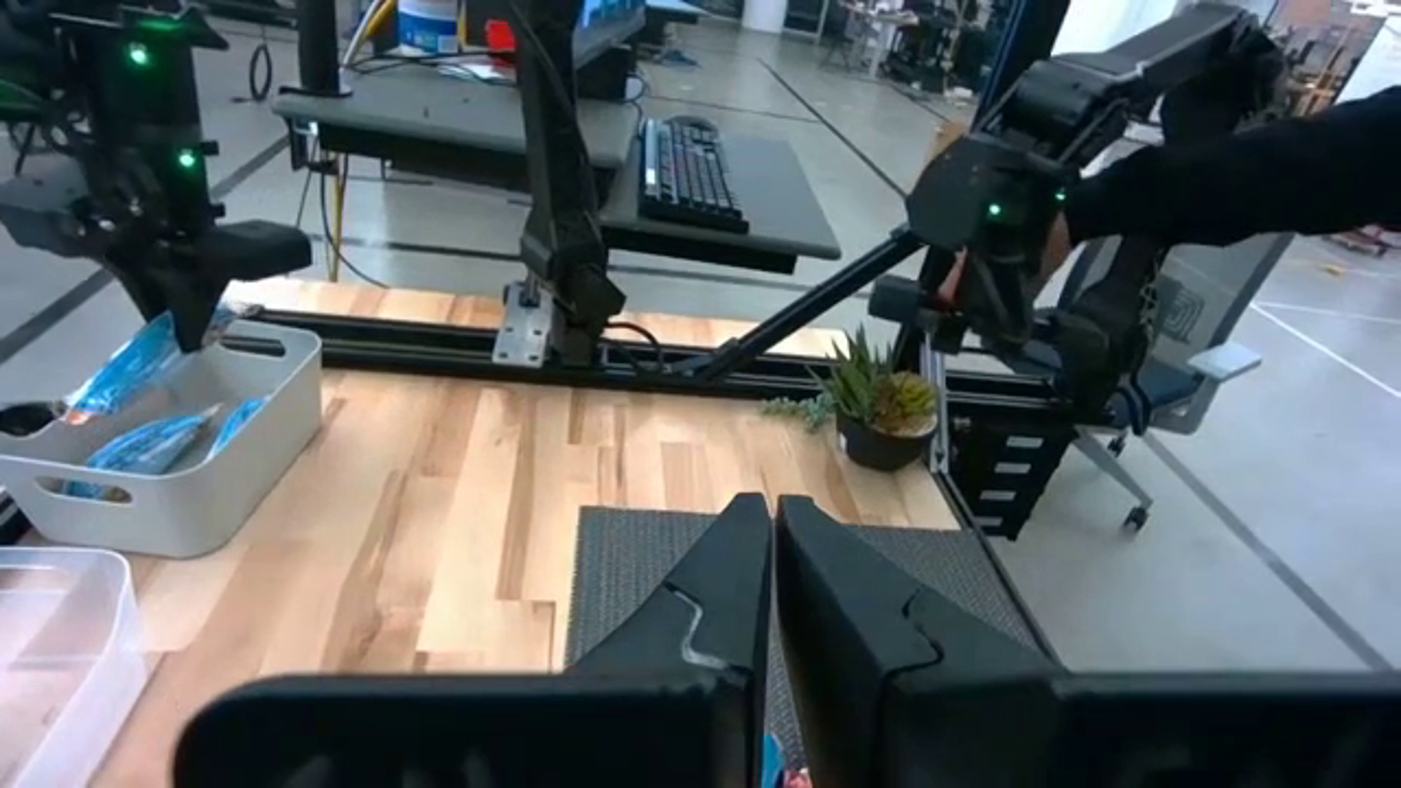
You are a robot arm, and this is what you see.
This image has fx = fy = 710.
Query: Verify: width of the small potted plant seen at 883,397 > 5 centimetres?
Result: Yes.
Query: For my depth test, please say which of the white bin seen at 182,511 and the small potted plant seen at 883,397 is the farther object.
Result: small potted plant
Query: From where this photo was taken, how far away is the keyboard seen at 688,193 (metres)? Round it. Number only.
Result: 1.04
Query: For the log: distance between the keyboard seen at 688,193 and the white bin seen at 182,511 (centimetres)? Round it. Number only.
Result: 76
